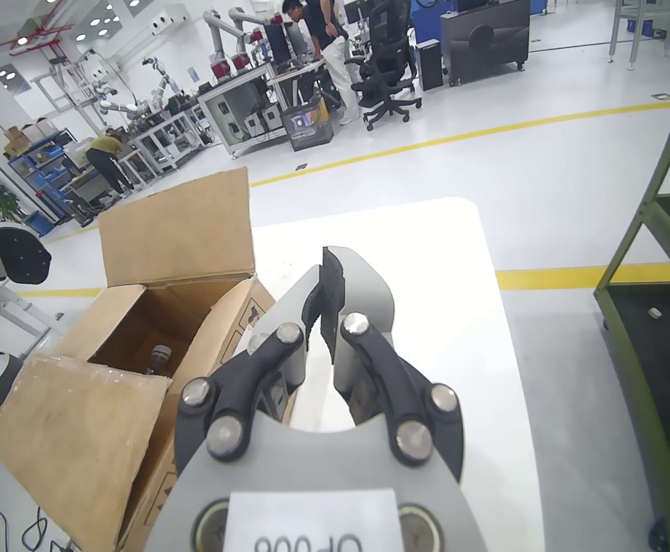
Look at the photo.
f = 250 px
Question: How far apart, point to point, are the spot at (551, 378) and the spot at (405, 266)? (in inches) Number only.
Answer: 27.6

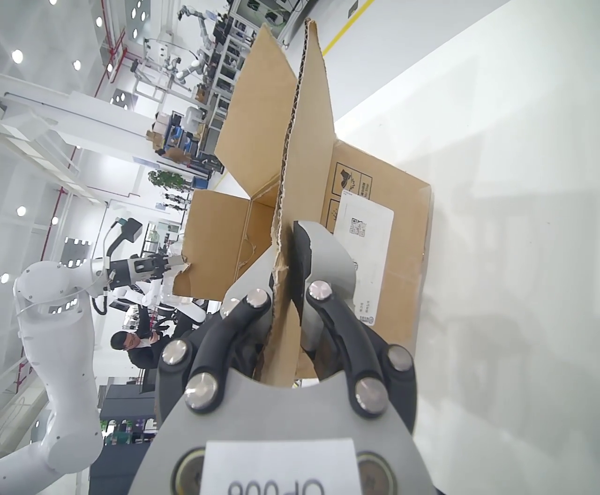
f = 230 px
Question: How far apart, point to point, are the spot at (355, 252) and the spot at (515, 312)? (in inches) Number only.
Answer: 6.5

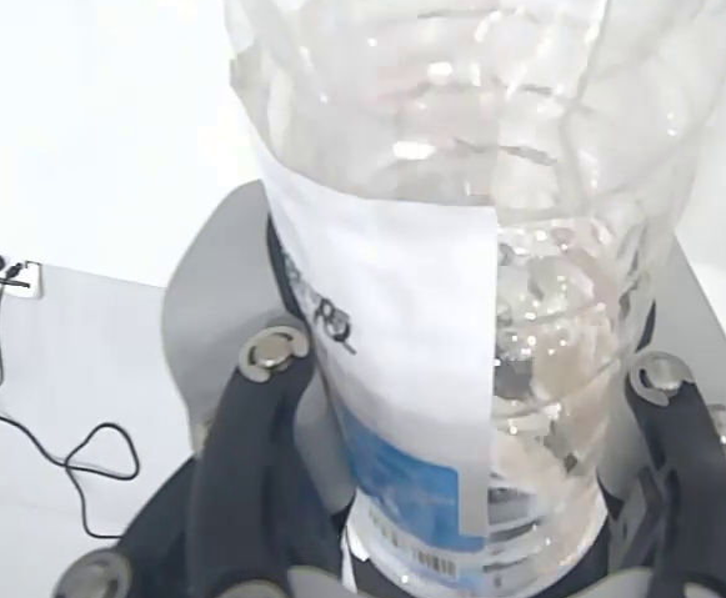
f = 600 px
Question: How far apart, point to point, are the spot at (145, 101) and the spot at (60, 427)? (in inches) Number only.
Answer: 45.5

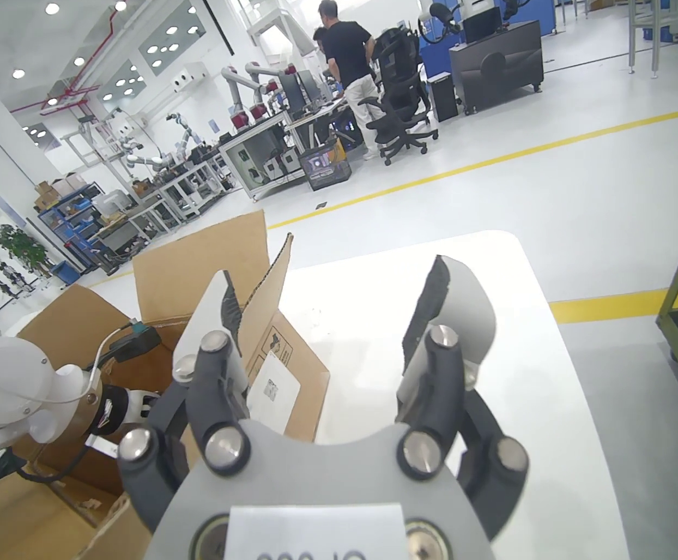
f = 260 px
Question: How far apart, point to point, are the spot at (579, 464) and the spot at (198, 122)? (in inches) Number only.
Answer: 273.8

